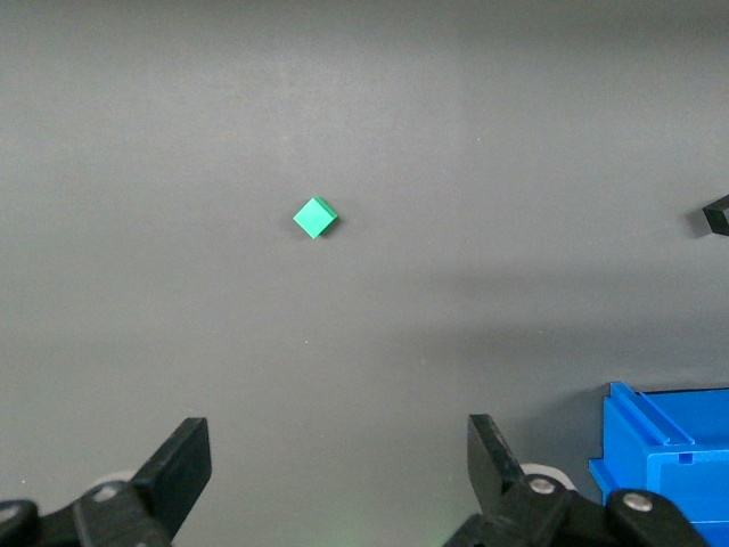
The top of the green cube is 0.033 m above the table.
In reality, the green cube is 0.041 m wide.
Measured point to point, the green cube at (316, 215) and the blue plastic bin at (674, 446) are 0.455 m apart.
